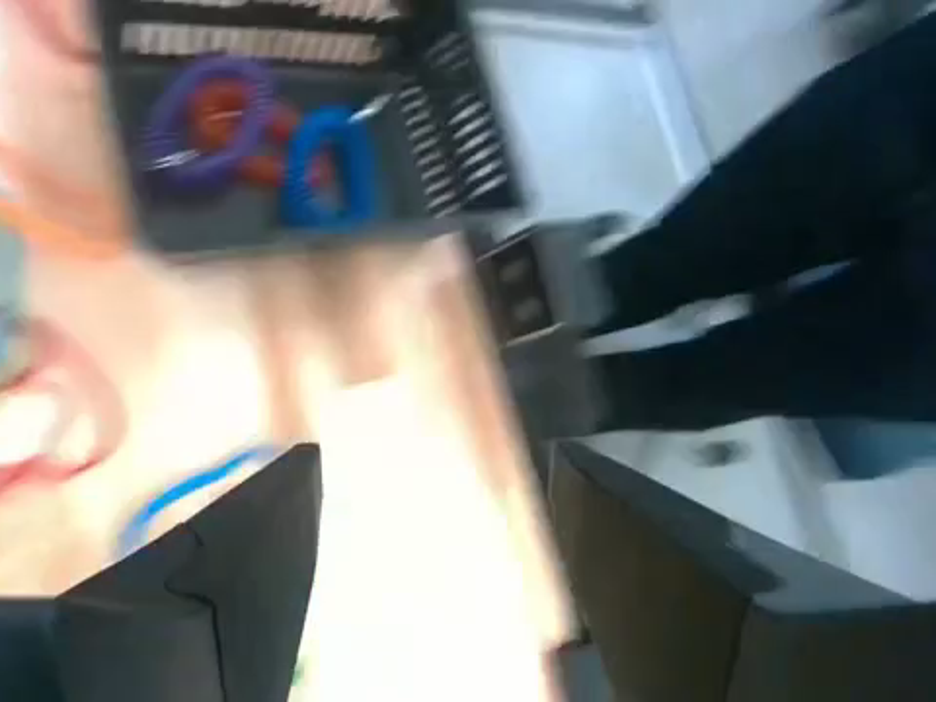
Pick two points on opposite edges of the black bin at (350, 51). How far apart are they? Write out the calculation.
Actual size: about 15.1 cm
Opposite edges: (118, 127), (496, 114)
Size in the image = sqrt((496 - 118)^2 + (127 - 114)^2) = 378 px
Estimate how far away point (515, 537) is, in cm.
28.4
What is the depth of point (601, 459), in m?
0.098
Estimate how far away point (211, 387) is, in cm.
24.0
